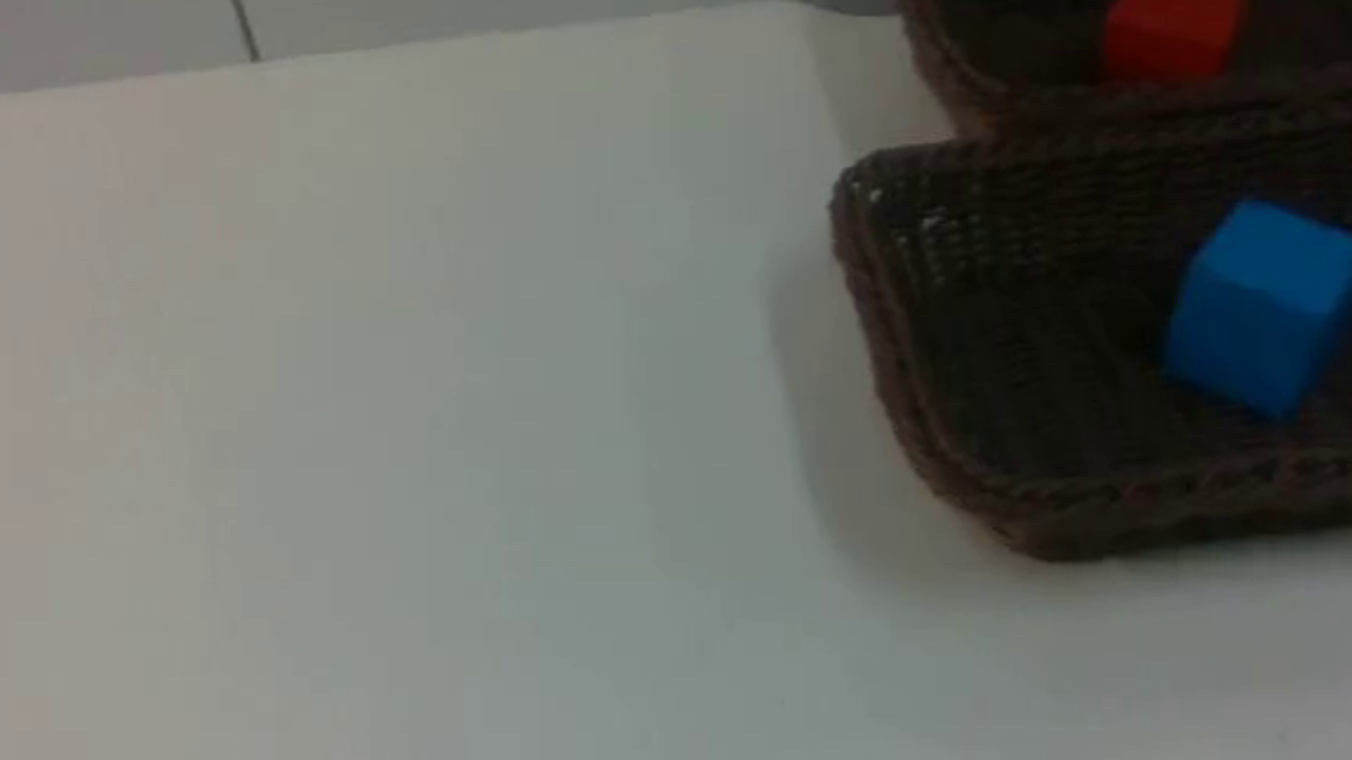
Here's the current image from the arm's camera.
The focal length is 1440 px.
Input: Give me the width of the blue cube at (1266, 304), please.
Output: approximately 5.6 cm
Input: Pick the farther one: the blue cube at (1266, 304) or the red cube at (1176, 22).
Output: the red cube
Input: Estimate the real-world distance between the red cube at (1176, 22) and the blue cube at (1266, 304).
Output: approximately 16.9 cm
